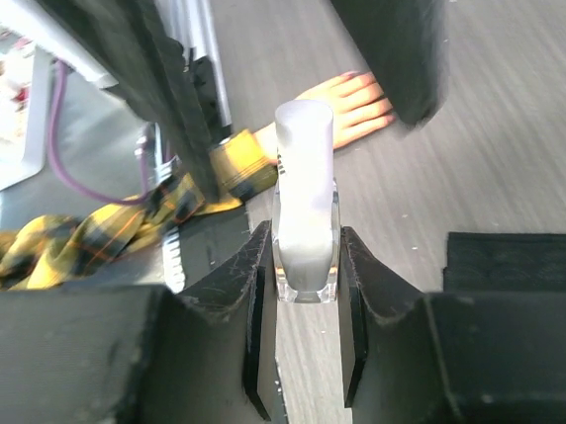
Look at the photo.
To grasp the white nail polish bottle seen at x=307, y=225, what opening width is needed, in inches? The white nail polish bottle seen at x=307, y=225 has a width of 0.8 in.
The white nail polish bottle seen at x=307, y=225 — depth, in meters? The z-distance from the camera to the white nail polish bottle seen at x=307, y=225 is 0.115 m.
